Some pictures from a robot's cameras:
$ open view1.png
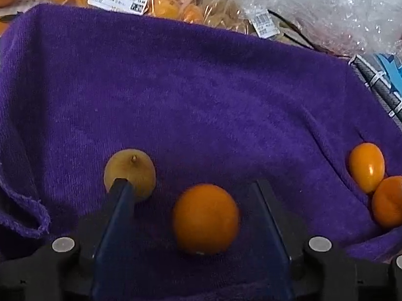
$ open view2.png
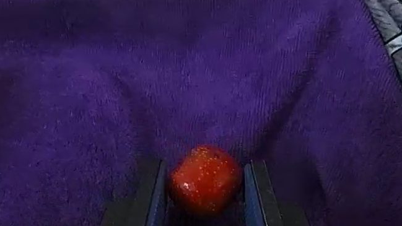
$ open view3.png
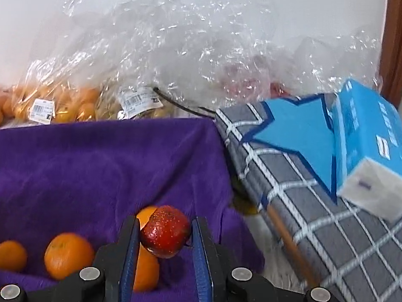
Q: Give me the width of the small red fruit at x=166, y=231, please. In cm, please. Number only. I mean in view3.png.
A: 2.0
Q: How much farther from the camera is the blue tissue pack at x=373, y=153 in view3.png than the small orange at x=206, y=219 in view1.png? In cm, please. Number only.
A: 5.1
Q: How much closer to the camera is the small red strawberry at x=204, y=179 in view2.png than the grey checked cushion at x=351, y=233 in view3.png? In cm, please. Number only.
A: 5.8
